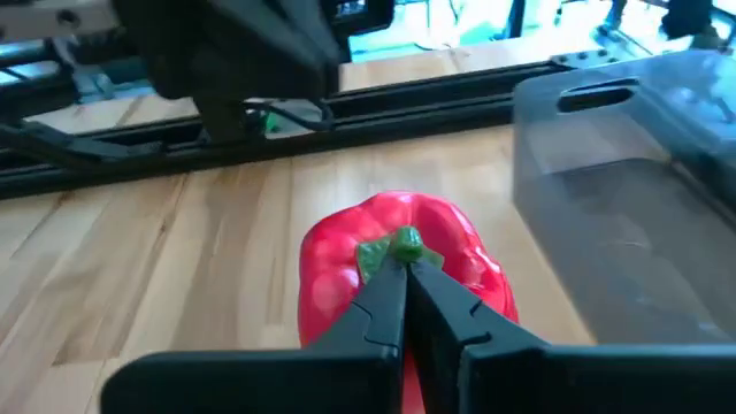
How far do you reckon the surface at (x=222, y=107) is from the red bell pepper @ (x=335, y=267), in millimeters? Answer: approx 251 millimeters
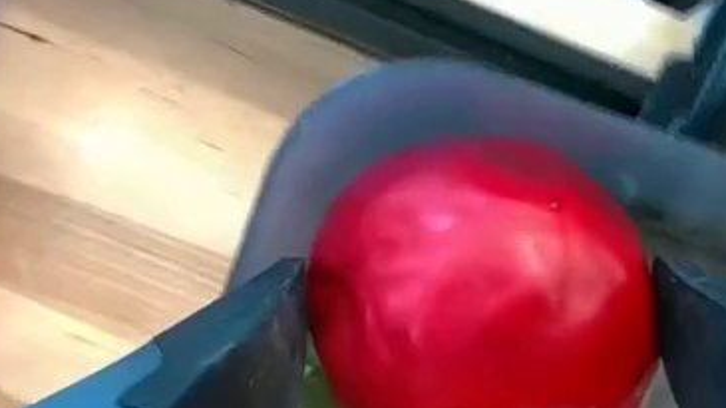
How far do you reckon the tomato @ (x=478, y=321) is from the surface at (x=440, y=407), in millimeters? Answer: approx 13 millimeters
